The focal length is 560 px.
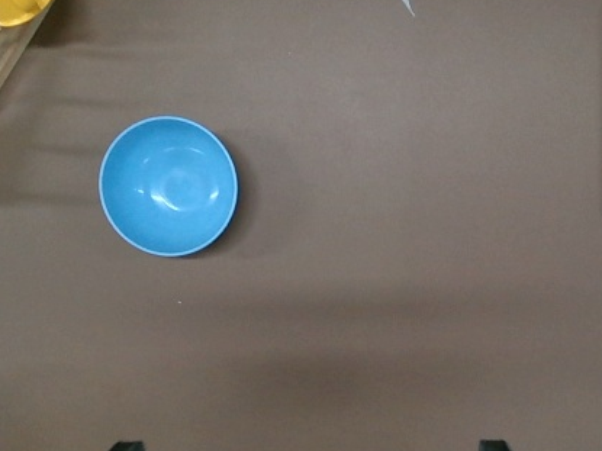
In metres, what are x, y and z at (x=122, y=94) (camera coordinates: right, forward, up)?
(-0.185, 0.608, 0.136)

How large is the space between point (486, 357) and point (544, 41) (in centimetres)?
33.6

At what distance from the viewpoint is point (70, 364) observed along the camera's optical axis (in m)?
0.635

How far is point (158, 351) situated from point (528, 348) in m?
0.401

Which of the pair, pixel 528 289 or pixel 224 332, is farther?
pixel 224 332

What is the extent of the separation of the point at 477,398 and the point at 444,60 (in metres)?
0.361

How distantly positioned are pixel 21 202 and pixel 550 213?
22.20 inches

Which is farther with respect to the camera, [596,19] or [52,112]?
[52,112]

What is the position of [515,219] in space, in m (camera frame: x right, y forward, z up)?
(0.226, 0.574, 0.006)

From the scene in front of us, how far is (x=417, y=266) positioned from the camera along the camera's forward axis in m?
0.588

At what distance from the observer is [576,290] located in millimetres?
572

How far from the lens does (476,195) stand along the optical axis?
0.577 m

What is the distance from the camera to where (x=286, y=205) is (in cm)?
59.8

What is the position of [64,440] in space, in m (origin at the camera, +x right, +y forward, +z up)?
(-0.262, 0.642, -0.240)

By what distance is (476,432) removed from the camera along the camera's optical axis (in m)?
0.592

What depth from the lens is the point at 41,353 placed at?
0.638 metres

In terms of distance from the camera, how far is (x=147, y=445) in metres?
0.632

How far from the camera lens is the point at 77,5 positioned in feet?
1.990

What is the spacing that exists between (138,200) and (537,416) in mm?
482

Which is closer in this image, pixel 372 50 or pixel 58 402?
pixel 372 50

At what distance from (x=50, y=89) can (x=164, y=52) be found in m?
0.128
